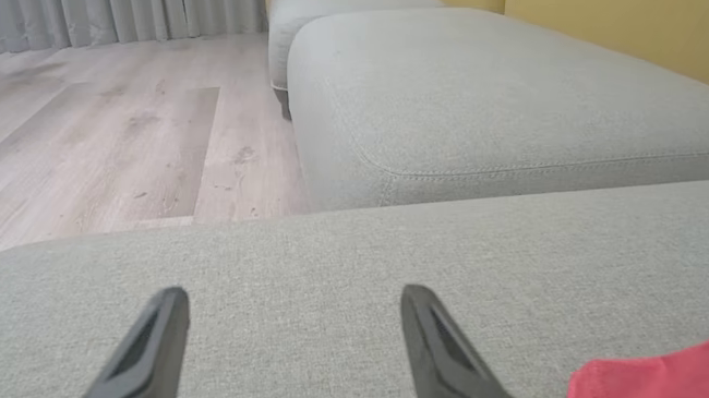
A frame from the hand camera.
(1) Between the spot at x=172, y=1 and the spot at x=144, y=108, which is nearer the lens? Reply in plain English.
Solution: The spot at x=144, y=108, I think.
(2) Between the spot at x=276, y=70 and the spot at x=137, y=4, which is nearer the lens? Reply in plain English.
Solution: The spot at x=276, y=70, I think.
(3) Between the spot at x=321, y=83 and the spot at x=141, y=39, which is nearer the lens? Reply in plain English.
Solution: The spot at x=321, y=83, I think.
(4) Q: distance between the spot at x=321, y=83 and the spot at x=137, y=4? Reply in plain English.
Solution: approx 9.6 ft
(5) How much distance separates the camera from the spot at x=388, y=93? Reply in plain English.
Solution: Estimated at 2.6 ft.
